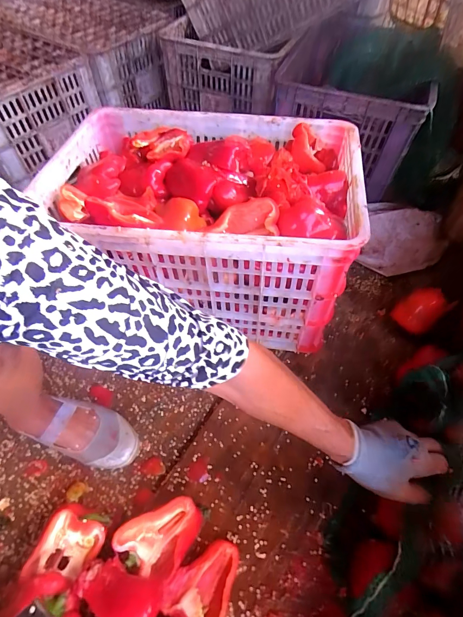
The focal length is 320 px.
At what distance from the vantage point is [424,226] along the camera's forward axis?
32.42 inches

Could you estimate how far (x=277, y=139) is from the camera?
0.645 meters

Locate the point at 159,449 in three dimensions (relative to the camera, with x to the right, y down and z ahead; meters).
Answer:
(-0.126, 0.248, 0.564)

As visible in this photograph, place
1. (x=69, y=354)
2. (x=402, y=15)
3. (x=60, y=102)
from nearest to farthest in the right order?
1. (x=69, y=354)
2. (x=60, y=102)
3. (x=402, y=15)

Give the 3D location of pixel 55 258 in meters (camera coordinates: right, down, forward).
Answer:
(-0.099, -0.028, 0.181)

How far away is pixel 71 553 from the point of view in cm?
43.7

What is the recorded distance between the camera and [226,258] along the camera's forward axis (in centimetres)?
44.7

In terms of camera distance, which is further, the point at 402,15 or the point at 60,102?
the point at 402,15

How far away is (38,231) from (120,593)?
44.7 cm

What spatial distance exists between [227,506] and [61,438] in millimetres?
286

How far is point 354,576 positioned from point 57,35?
1280 mm

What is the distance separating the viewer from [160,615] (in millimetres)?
411

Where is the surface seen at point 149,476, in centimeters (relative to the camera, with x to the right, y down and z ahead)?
(-13.8, 28.2, 54.2)

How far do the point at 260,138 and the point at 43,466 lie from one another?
2.368 ft

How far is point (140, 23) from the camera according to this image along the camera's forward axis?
2.680ft

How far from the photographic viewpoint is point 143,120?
1.997 ft

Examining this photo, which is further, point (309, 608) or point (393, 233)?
point (393, 233)

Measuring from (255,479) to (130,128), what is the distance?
0.683 metres

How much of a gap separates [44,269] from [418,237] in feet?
2.849

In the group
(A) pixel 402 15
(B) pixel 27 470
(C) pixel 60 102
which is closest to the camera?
(B) pixel 27 470

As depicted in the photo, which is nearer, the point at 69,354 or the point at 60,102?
the point at 69,354

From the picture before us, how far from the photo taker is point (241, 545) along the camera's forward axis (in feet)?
1.565

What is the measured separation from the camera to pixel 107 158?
0.611 metres
